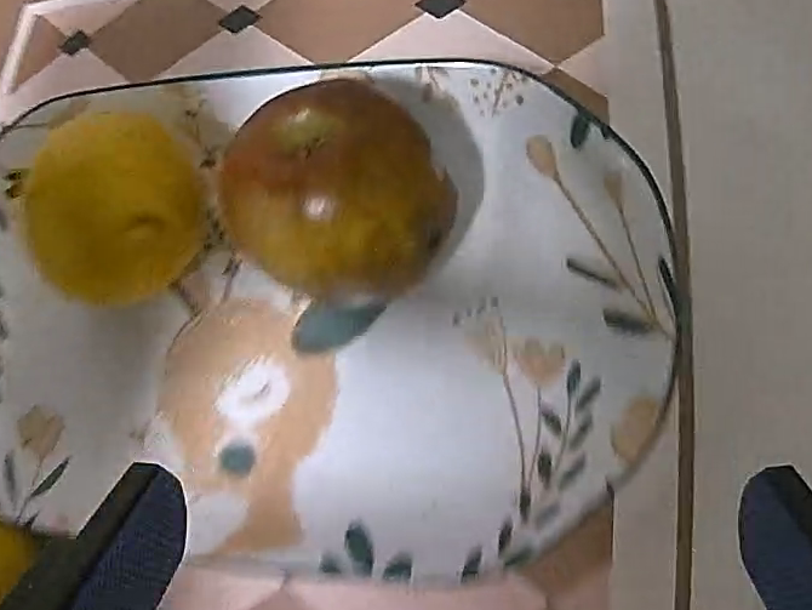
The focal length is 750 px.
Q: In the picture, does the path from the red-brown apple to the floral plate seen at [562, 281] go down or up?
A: down
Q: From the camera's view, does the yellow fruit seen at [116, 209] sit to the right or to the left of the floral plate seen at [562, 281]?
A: left
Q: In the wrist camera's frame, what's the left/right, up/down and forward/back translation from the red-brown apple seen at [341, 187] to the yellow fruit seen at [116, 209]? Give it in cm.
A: left: 6.8; down: 0.3; forward: 1.1
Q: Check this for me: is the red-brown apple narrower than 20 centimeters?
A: Yes.
